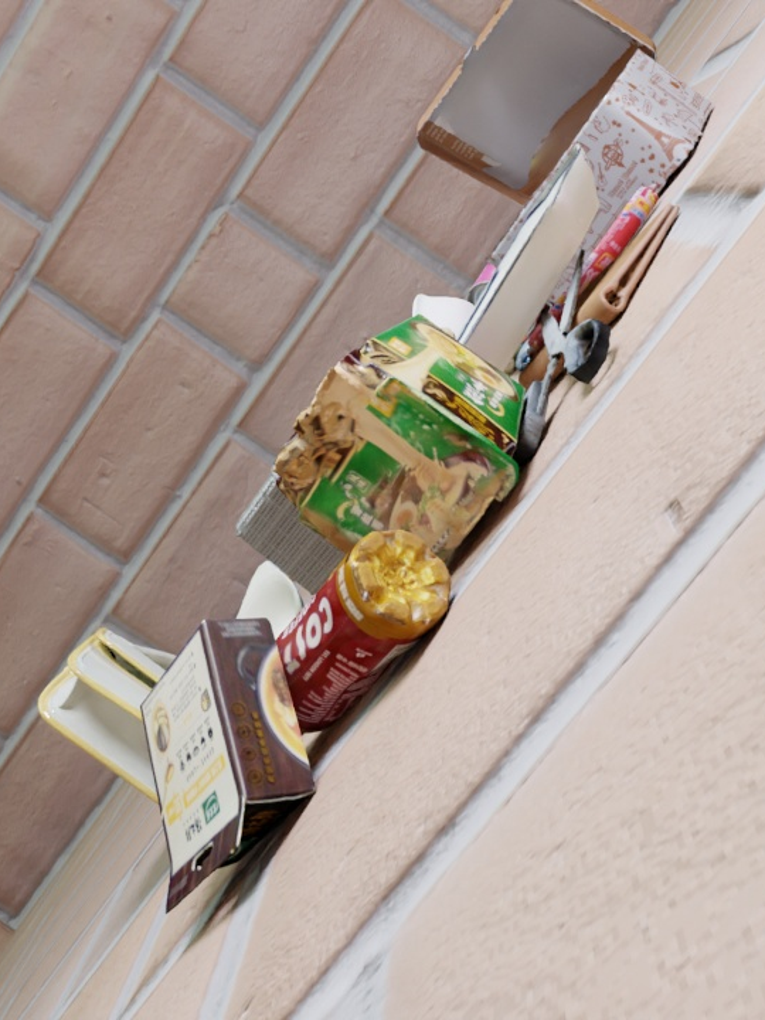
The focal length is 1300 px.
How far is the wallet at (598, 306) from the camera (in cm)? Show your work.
Edges: (667, 202), (527, 389)
Physical size ~ 14.9 cm
Apparent size = sqrt((667 - 527)**2 + (389 - 202)**2) = 234 px
Distance from the camera = focal length * physical size / apparent size = 1300 * 14.9 / 234 = 82.8 cm
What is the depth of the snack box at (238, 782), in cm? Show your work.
Edges: (208, 619), (238, 861)
Physical size ~ 13.3 cm
Apparent size = sqrt((238 - 208)**2 + (861 - 619)**2) = 244 px
Distance from the camera = focal length * physical size / apparent size = 1300 * 13.3 / 244 = 70.9 cm
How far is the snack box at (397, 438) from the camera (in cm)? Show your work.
Edges: (475, 354), (338, 548)
Physical size ~ 13.5 cm
Apparent size = sqrt((475 - 338)**2 + (548 - 354)**2) = 237 px
Distance from the camera = focal length * physical size / apparent size = 1300 * 13.5 / 237 = 74.1 cm
